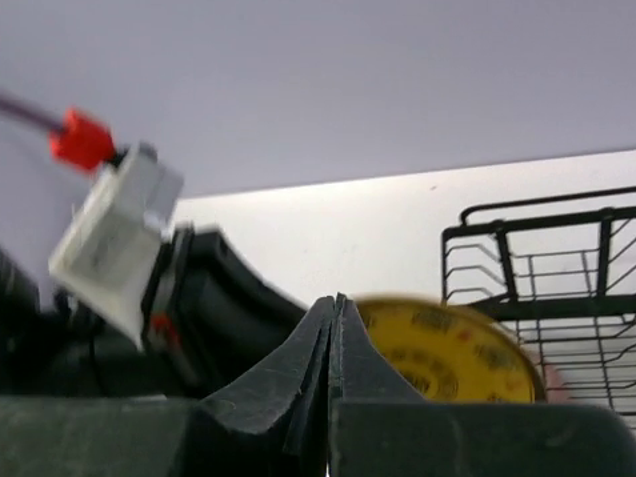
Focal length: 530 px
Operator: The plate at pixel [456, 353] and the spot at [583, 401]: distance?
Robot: Looks like 0.402 m.
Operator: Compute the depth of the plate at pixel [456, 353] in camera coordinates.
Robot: Maybe 0.274 m.
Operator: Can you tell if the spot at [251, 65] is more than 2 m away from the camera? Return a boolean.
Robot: False
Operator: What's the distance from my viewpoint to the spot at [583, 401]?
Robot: It's roughly 0.577 m from the lens.
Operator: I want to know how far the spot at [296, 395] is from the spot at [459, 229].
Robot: 0.428 m
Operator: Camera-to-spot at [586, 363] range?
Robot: 0.599 m or so.
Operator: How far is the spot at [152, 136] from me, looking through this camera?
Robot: I'd say 0.934 m.
